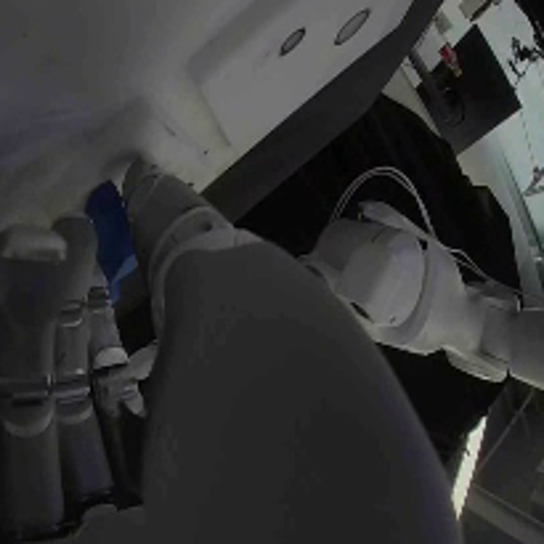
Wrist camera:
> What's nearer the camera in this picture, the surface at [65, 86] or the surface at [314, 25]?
surface at [65, 86]
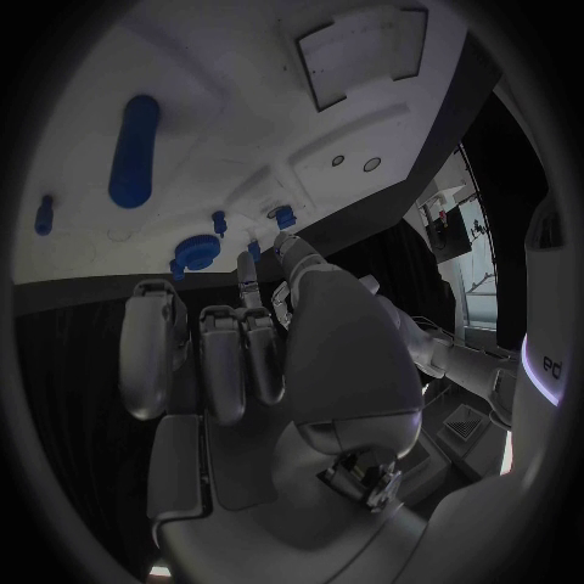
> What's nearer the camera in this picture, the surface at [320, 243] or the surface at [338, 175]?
surface at [338, 175]
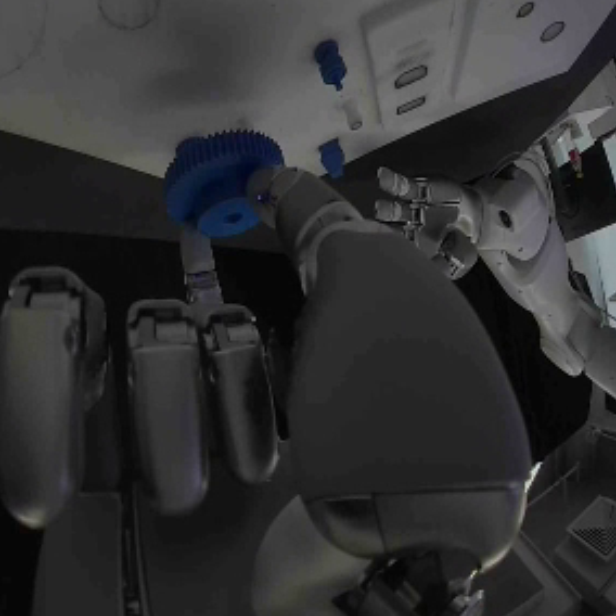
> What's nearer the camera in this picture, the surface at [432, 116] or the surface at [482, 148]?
surface at [432, 116]
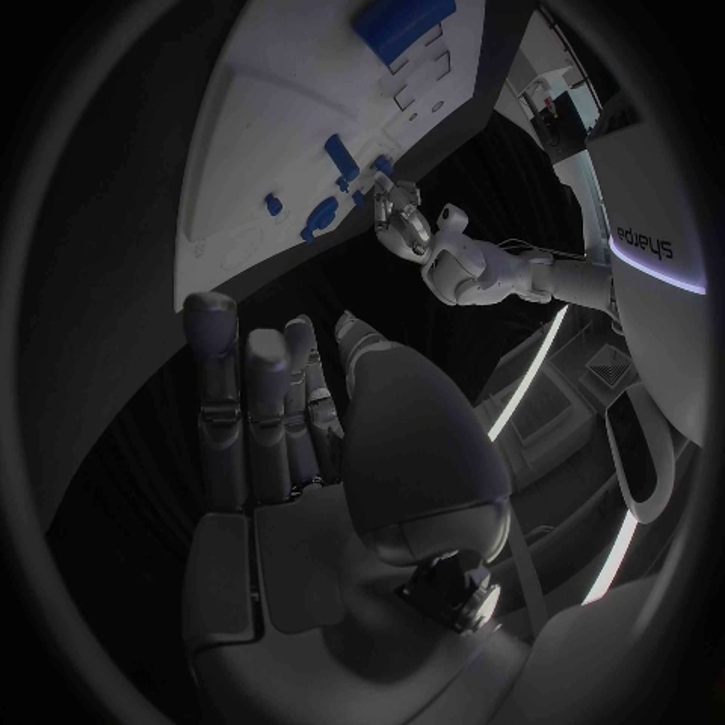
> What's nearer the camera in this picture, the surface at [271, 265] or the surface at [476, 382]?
surface at [271, 265]
